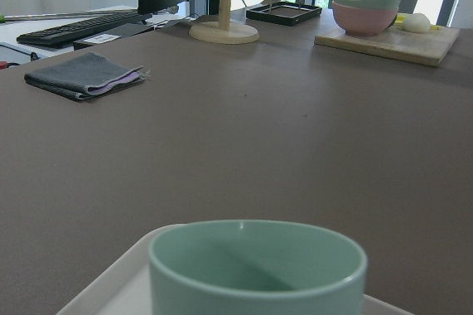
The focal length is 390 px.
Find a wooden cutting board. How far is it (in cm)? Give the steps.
Pixel: (425, 49)
Endpoints: (316, 44), (450, 46)
Span in the image = sqrt((450 - 316)^2 + (46 - 44)^2) = 134 px
Real span ≈ 26.4 cm
Depth = focal length * real span / span in the image = 390 * 26.4 / 134 = 76.8 cm
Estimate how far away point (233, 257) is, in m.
0.175
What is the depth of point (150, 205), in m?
0.318
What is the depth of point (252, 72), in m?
0.621
